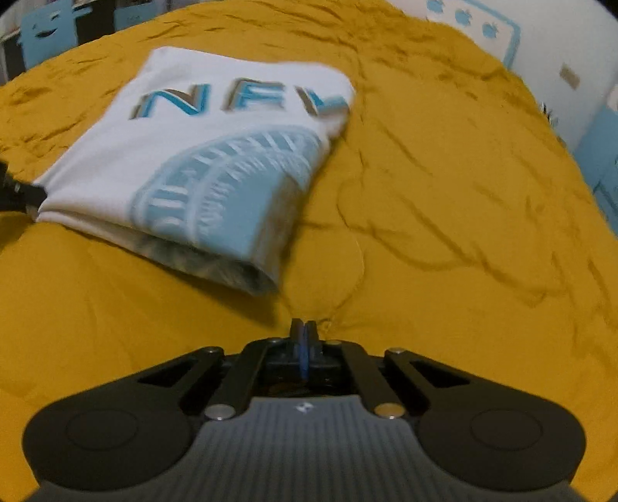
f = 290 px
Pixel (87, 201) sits 14.9 cm from the camera.
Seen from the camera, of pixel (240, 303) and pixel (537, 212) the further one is pixel (537, 212).
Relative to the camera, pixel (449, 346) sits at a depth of 15.2 cm.
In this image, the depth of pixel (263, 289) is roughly 14.3 cm.
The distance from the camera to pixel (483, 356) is 15.2 cm.
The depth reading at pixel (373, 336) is 14.8 cm.
